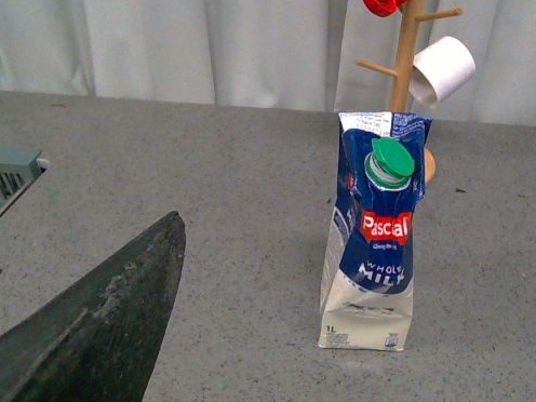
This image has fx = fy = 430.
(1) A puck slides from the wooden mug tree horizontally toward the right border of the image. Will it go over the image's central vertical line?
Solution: No
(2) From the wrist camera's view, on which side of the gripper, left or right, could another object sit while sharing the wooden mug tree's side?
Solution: Right
